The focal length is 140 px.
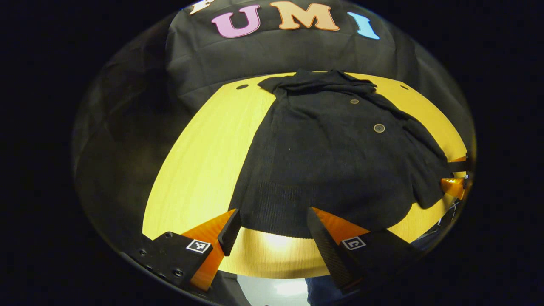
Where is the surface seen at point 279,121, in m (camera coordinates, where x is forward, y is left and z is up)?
(0.250, -0.014, 0.073)

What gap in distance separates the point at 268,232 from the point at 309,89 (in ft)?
1.168

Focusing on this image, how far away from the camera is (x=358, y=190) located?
137mm

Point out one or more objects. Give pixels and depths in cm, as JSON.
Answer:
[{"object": "black garment", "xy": [331, 162], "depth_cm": 17.3}, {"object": "yellow table", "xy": [204, 157], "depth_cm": 23.0}]

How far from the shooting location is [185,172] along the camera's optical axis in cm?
21.2

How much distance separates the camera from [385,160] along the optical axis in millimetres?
151

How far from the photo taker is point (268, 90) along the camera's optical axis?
0.365 meters

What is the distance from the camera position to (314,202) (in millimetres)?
147

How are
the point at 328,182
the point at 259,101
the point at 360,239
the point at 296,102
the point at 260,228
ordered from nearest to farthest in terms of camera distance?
the point at 360,239
the point at 260,228
the point at 328,182
the point at 296,102
the point at 259,101

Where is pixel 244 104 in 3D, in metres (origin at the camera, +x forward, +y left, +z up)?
(0.342, 0.078, 0.158)

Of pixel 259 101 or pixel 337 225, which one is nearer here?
pixel 337 225

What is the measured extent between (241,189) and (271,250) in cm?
9.9

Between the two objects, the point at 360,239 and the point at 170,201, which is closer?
the point at 360,239

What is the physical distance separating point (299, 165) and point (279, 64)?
28.26 inches

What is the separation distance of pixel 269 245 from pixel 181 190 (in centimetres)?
17.3

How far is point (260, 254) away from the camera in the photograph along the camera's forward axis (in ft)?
0.371

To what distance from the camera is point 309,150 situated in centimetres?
19.6

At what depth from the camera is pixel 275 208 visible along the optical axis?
150 mm
